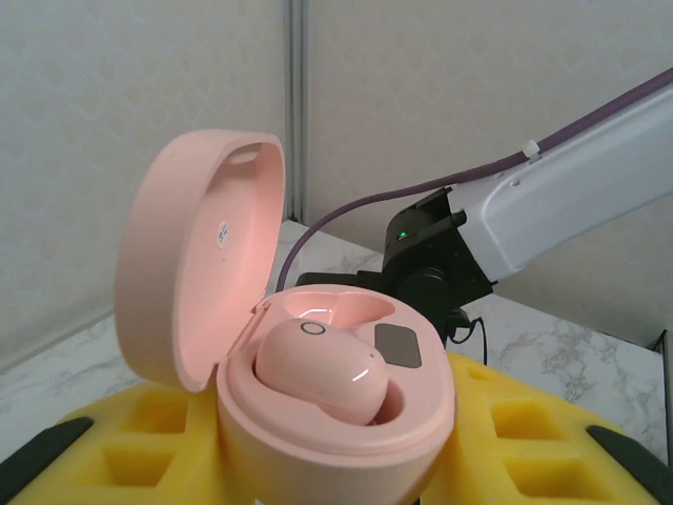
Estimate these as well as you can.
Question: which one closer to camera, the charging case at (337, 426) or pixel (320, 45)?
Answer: charging case at (337, 426)

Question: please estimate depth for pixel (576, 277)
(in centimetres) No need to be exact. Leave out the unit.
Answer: 69

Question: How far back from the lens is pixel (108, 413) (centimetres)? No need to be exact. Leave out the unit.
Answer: 6

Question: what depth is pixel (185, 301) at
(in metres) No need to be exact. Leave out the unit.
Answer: 0.07

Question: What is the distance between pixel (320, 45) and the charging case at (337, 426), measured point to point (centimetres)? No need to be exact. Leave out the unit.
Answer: 83

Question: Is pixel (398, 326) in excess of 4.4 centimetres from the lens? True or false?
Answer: true

